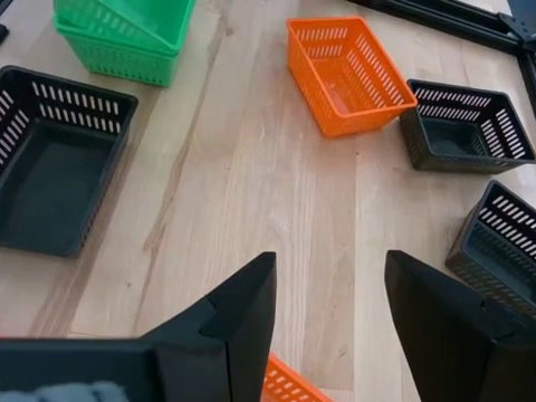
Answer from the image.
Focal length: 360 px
Question: Is a left pan the correct fix for the black basket at pixel 29,155 being off-centre?
Answer: Yes

Question: If the camera pans left, does the black basket at pixel 29,155 leave the frame later or earlier than whatever is at the centre right now?
Answer: Later

